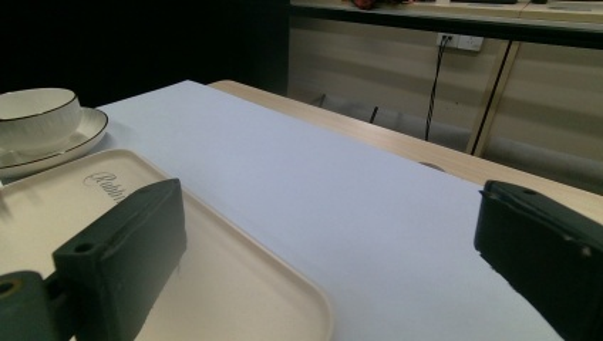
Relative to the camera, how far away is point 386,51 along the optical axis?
1.469 metres

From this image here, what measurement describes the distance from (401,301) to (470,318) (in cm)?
4.9

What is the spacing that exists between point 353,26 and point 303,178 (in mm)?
1356

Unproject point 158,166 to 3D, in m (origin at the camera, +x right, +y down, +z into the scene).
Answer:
(-0.187, -0.004, 0.404)

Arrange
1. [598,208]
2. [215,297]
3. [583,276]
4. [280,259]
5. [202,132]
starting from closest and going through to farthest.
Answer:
[583,276]
[215,297]
[280,259]
[598,208]
[202,132]

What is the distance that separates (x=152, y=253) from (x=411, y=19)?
1401mm

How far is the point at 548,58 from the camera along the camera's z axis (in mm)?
1139

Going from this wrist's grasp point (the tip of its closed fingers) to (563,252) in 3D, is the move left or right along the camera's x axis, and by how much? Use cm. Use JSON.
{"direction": "right", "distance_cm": 4.5}

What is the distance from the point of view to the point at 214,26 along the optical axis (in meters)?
1.009

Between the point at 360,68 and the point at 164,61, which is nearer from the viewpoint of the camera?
the point at 164,61

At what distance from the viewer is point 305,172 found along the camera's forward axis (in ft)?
1.272

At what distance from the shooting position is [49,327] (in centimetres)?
4.8

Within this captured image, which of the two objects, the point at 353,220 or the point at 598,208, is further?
the point at 598,208

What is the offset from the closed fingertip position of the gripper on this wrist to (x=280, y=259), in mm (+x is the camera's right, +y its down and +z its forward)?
(-26, 69, 150)

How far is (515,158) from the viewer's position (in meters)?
1.488

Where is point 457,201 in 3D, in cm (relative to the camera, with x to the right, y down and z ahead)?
(17.2, 3.4, 33.9)

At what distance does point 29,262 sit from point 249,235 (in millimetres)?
192

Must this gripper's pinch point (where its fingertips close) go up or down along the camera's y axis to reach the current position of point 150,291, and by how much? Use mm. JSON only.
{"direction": "down", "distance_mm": 21}

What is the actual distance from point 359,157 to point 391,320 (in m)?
0.230

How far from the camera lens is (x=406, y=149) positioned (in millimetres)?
475

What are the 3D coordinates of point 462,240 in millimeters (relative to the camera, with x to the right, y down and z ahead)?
(153, 67, 291)

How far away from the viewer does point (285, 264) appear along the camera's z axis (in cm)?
25.7

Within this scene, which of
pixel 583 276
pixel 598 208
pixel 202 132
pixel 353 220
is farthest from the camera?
pixel 202 132

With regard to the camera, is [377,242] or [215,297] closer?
[215,297]

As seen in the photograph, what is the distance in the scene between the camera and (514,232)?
0.246ft

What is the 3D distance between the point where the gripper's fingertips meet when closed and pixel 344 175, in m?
0.273

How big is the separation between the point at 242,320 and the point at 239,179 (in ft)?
0.599
